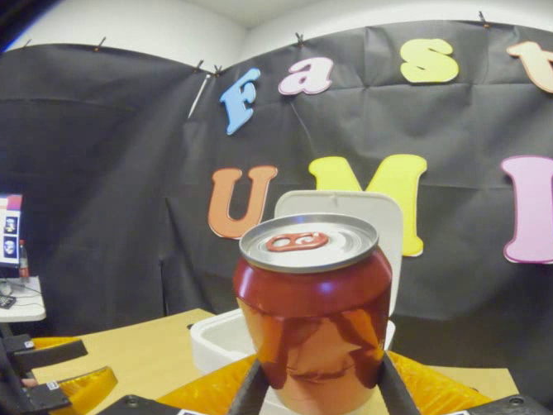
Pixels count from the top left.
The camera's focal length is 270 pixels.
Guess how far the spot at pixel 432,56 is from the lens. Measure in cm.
62.1

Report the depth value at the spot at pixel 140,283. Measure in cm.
108.0

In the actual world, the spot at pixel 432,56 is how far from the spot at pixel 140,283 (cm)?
155.8

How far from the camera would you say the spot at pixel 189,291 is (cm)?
108.3

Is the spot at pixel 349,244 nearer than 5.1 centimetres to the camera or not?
no

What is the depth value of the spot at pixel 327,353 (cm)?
8.2

